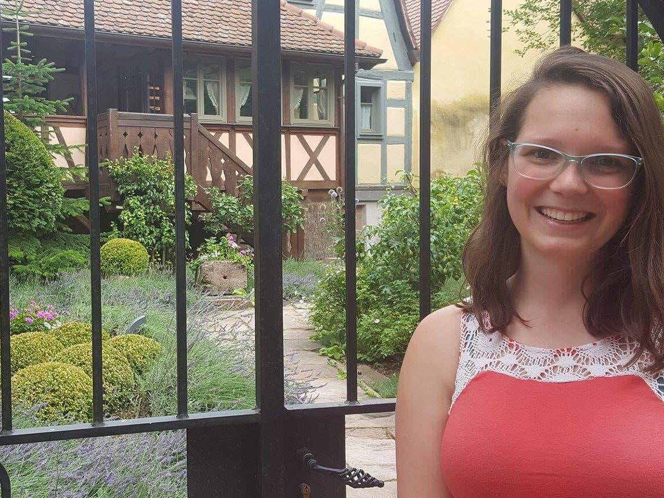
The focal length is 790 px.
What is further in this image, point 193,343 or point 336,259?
point 336,259

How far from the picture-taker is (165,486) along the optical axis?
127 inches

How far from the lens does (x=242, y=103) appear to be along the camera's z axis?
1338cm

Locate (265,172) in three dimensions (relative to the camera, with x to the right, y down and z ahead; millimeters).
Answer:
(-119, -136, 1396)

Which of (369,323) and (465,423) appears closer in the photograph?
(465,423)

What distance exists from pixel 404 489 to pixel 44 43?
1168cm

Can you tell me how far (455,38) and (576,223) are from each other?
1564 cm

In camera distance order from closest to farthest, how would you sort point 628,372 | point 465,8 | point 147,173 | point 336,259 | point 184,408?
point 628,372 < point 184,408 < point 336,259 < point 147,173 < point 465,8

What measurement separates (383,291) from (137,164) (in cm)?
542

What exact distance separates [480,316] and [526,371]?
0.41ft

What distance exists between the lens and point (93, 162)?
1331 mm

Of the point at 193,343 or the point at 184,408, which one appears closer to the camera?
the point at 184,408

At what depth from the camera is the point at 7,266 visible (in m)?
1.26

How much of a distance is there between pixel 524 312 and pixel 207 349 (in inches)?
153

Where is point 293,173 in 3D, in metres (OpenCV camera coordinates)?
(-0.64, -1.26, 13.08)

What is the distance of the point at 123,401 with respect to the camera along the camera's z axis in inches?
166

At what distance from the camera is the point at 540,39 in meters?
13.5

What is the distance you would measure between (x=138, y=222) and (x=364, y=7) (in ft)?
20.8

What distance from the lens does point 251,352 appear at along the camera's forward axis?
5282 millimetres

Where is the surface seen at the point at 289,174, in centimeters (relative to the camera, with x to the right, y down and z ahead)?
(-69, -119, 1266)

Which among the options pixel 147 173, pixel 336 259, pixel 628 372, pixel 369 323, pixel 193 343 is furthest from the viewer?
pixel 147 173

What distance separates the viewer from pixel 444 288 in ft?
21.6

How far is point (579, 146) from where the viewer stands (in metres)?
1.14
